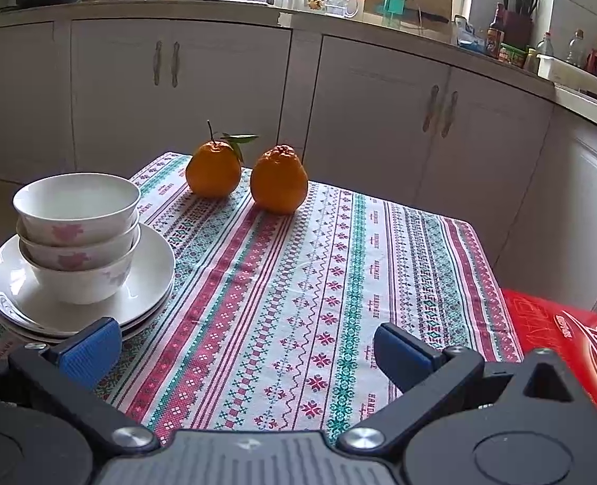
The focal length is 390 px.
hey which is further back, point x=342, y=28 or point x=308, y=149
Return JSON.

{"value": "point x=308, y=149"}

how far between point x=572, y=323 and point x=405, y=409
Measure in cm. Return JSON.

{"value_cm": 56.4}

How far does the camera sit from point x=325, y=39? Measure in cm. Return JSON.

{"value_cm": 100.3}

